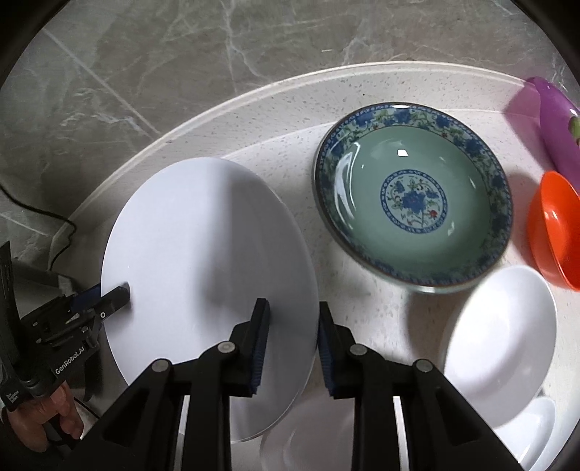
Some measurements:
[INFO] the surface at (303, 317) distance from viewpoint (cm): 11
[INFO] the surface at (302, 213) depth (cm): 20
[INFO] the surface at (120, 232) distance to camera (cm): 16
